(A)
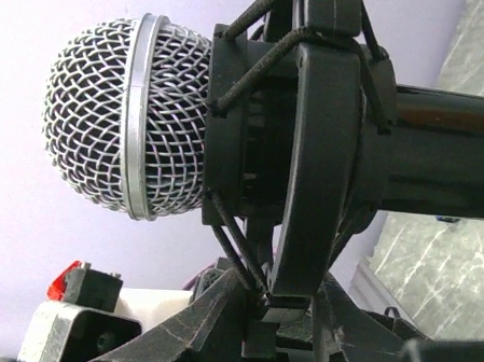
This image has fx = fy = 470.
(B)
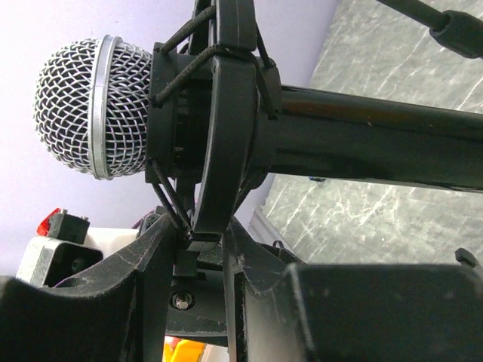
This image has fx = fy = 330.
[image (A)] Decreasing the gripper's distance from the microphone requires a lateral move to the left.
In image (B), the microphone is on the left.
